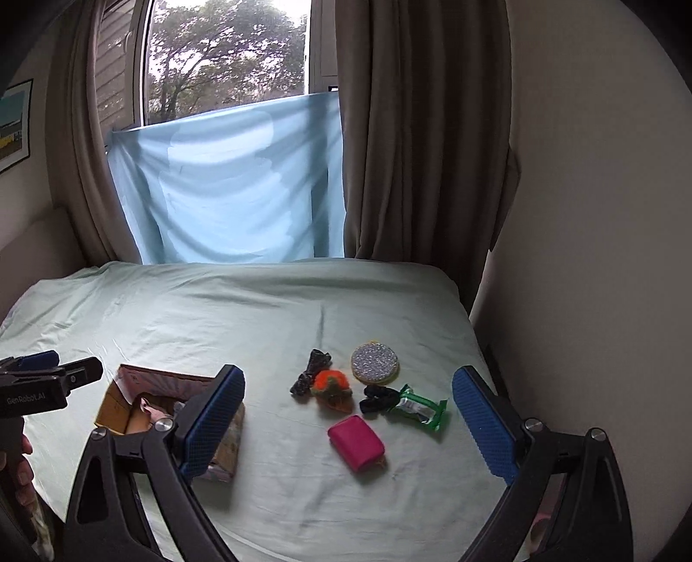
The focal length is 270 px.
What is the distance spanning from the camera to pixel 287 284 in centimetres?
78.1

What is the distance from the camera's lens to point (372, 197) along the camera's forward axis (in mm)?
758

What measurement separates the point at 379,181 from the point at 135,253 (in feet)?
4.16

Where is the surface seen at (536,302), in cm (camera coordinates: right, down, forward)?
(49.8, 2.4, 56.6)

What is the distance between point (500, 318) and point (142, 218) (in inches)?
64.17

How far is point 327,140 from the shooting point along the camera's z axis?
2.807 ft

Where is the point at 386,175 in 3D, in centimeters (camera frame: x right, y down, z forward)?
(11.7, -34.3, 71.4)

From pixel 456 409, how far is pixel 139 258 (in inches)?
60.86

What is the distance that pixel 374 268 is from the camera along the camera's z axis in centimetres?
81.9

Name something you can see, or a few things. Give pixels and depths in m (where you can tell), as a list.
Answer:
- window (225,56)
- pink pouch (357,441): 0.387 m

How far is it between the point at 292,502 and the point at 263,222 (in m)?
1.00

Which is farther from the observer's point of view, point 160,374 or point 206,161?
point 206,161

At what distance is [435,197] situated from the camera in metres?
0.79

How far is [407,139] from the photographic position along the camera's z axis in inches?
26.52

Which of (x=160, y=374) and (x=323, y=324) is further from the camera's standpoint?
(x=323, y=324)

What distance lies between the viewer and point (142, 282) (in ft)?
2.77

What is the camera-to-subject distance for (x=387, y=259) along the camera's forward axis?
891 mm

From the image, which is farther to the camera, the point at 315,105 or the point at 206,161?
the point at 206,161
